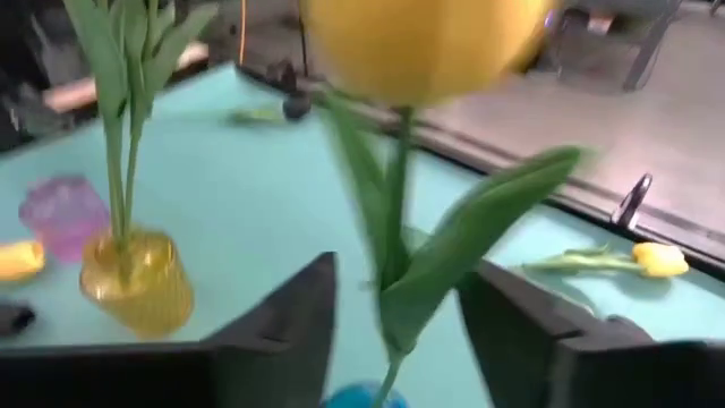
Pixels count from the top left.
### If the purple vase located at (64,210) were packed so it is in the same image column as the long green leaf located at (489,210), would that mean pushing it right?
yes

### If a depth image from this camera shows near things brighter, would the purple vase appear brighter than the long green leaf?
no

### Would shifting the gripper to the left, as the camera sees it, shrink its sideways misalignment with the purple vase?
yes

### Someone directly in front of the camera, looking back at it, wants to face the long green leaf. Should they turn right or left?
left

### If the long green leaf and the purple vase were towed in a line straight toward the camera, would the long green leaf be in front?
yes

